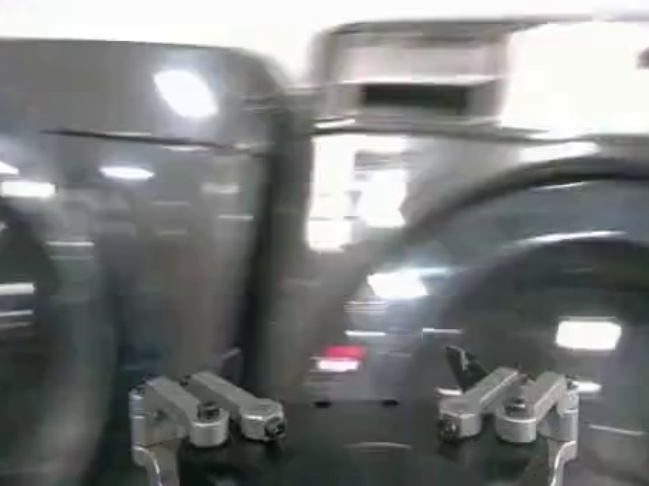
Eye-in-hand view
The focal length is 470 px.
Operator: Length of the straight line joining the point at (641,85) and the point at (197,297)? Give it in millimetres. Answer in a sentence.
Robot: From the point at (641,85) to the point at (197,297) it is 522 mm.
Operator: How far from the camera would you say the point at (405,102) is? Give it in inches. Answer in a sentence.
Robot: The distance between the lens and the point at (405,102) is 21 in.
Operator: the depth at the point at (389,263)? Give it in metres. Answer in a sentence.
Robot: The point at (389,263) appears at a camera distance of 0.50 m.
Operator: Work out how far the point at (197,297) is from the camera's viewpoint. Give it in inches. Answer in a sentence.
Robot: The distance from the camera to the point at (197,297) is 22 in.
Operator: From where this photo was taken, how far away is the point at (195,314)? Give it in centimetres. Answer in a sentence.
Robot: From the viewpoint of this photo, the point at (195,314) is 57 cm away.
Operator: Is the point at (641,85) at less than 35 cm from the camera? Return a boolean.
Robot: false
